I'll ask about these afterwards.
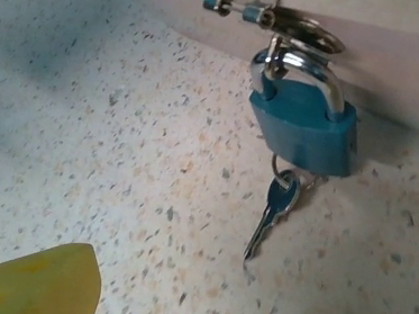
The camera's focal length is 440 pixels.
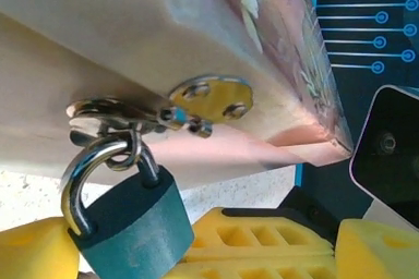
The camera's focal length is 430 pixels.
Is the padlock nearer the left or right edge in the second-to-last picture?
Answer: right
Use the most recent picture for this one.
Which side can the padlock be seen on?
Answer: left
